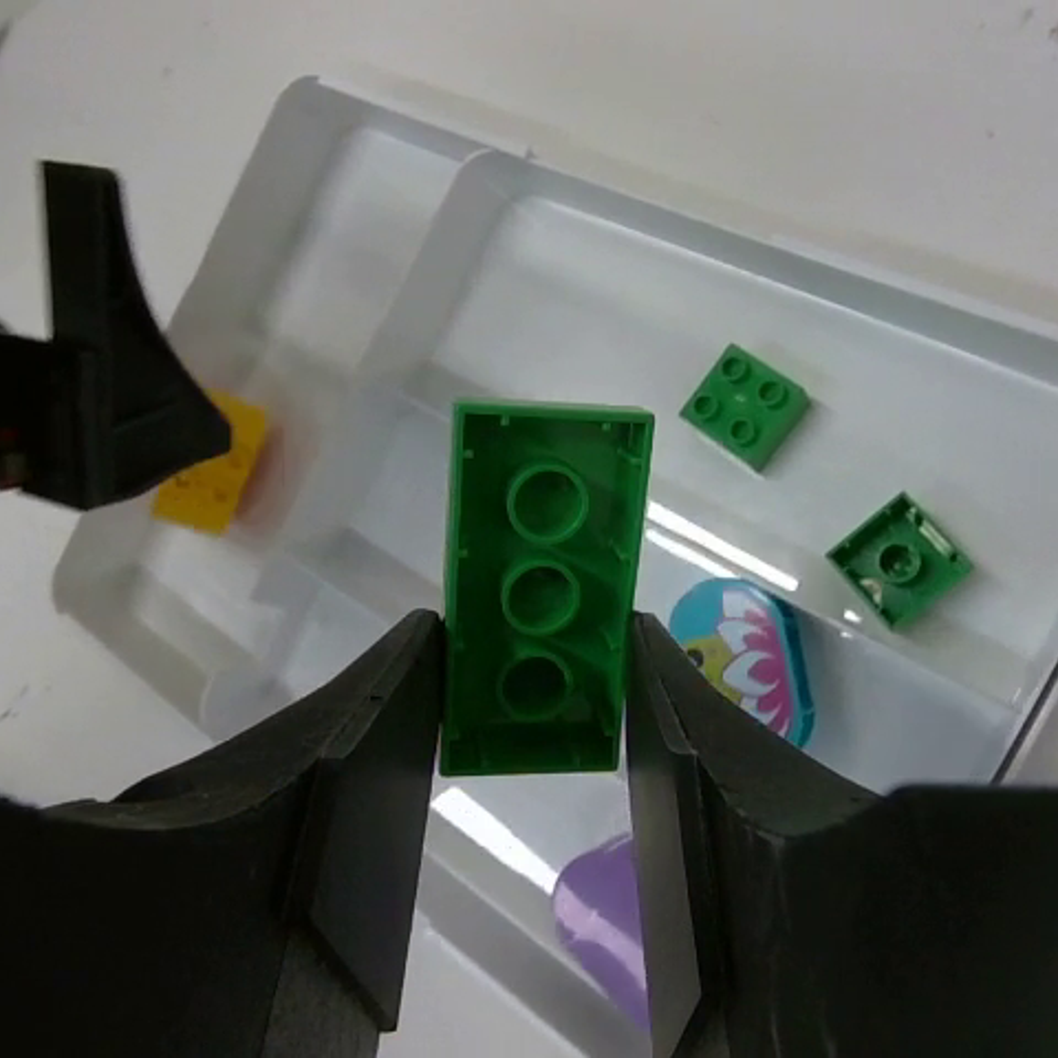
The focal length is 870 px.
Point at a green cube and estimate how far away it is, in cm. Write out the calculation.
Pixel: (902, 560)
Endpoints: (866, 520), (934, 601)
Span in pixels = √((934 − 866)² + (601 − 520)²) = 106 px
True span ≈ 3.2 cm
Depth = focal length × true span ÷ span in pixels = 870 × 3.2 ÷ 106 = 26.3 cm
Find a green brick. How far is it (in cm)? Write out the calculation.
Pixel: (549, 474)
Endpoints: (532, 773), (555, 406)
Span in pixels = √((555 − 532)² + (773 − 406)²) = 368 px
True span ≈ 6.2 cm
Depth = focal length × true span ÷ span in pixels = 870 × 6.2 ÷ 368 = 14.7 cm
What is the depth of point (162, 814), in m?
0.063
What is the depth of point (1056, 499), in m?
0.273
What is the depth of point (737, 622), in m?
0.276
